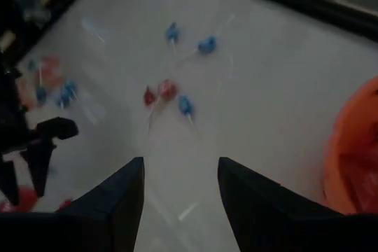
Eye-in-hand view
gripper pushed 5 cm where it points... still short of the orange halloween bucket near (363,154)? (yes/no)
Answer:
Yes
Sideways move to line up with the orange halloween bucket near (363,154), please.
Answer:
Measured sideways from the fingers, the position of the orange halloween bucket near (363,154) is 20.0 cm right.
